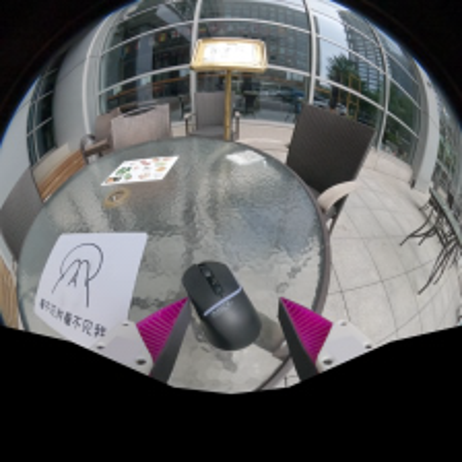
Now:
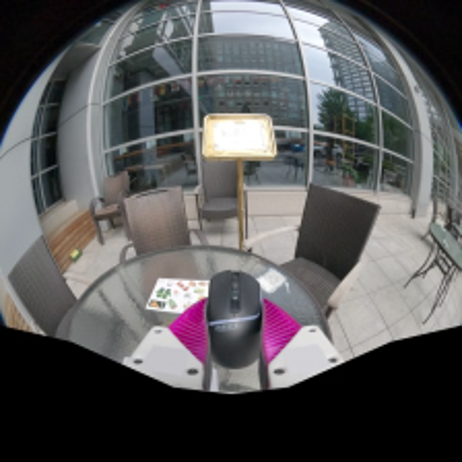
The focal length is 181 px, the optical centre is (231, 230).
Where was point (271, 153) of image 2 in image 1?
[261, 66]
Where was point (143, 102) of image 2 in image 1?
[141, 49]
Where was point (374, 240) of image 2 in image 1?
[370, 191]
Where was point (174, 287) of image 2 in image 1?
[135, 165]
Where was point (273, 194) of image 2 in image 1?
[268, 129]
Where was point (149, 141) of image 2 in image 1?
[144, 78]
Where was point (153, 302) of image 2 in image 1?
[110, 179]
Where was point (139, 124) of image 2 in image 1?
[136, 69]
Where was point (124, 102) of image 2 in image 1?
[122, 50]
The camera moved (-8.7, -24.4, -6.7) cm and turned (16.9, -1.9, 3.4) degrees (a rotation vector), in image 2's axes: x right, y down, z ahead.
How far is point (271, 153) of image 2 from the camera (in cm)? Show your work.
In image 1: (261, 66)
Lens distortion: too large to triangulate
Depth ~ 97.7 cm
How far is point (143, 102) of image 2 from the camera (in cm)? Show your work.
In image 1: (141, 49)
Lens distortion: too large to triangulate
Depth ~ 224.1 cm
